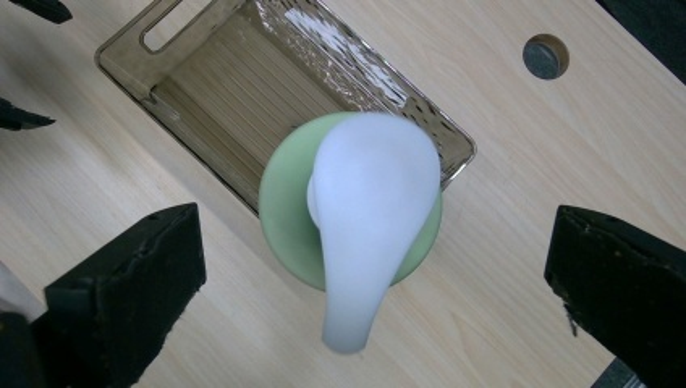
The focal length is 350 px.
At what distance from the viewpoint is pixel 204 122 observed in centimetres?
33.7

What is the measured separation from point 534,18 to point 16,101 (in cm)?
52.1

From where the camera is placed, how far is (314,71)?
346 millimetres

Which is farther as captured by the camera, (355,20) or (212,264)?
(355,20)

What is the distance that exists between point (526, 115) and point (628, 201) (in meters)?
0.132

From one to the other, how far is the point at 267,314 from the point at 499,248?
229mm

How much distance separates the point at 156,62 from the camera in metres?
0.311

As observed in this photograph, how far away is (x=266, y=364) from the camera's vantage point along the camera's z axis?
12.61 inches

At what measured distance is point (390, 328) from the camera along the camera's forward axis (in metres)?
0.329

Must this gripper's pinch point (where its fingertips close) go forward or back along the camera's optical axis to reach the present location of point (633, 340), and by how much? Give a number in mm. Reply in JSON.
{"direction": "back", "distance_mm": 45}

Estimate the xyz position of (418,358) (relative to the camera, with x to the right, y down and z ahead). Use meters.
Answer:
(0.071, 0.154, 0.328)

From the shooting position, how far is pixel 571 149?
0.352m

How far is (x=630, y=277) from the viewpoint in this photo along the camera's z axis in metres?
0.067

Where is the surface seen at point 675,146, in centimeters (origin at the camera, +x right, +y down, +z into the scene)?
(34.1, -4.8, 35.8)

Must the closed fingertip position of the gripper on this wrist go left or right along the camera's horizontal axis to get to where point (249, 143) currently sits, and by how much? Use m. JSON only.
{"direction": "left", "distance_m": 0.098}

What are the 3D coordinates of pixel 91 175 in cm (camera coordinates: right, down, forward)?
(-23.5, -1.7, 32.7)

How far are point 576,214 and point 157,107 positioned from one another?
1.145 ft

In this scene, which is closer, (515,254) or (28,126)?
(28,126)

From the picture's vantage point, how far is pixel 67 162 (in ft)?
1.075

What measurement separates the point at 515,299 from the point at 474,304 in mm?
40

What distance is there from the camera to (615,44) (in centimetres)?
36.9

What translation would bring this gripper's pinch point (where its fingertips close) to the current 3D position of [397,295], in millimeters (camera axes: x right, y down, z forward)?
(43, 89, 219)

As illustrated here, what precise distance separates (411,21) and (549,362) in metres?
0.362

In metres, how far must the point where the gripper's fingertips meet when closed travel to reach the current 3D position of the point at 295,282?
0.235
